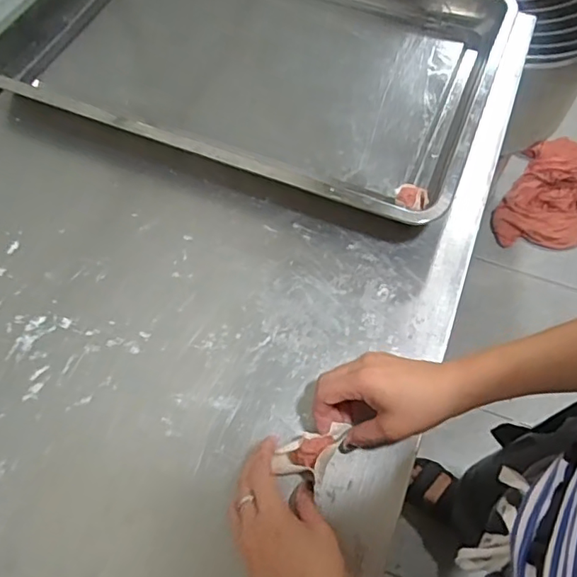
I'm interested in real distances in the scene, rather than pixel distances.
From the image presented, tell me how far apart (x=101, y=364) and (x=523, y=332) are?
1.155 meters

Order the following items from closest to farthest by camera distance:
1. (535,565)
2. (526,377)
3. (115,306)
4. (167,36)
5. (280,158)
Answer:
(535,565), (526,377), (115,306), (280,158), (167,36)

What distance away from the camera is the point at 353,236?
57.7 centimetres

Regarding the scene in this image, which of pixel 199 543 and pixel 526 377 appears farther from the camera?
pixel 199 543

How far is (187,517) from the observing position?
47.0 cm

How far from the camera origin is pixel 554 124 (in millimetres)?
1149

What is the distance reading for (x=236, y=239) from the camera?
1.910ft

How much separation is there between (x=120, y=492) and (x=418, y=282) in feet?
1.097

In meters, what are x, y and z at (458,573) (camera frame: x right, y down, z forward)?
(0.355, 0.592, 1.146)

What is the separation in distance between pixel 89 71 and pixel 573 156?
1440 mm

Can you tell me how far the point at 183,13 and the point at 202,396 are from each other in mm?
564

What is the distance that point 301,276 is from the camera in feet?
1.833

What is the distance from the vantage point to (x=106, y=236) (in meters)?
0.591

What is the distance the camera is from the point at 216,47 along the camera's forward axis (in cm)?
74.3

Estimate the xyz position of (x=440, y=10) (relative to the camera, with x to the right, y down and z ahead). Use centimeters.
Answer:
(20.8, -38.2, 70.8)

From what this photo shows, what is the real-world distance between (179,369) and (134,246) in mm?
147

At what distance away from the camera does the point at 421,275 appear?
21.72 inches

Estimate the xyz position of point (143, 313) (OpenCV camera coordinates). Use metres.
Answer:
(-0.143, 0.024, 0.548)

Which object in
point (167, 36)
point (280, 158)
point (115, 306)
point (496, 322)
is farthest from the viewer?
point (496, 322)

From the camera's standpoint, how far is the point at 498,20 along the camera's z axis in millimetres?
682

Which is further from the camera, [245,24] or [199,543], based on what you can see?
[245,24]

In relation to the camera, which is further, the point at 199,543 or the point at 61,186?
the point at 61,186

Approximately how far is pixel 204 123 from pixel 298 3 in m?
0.260
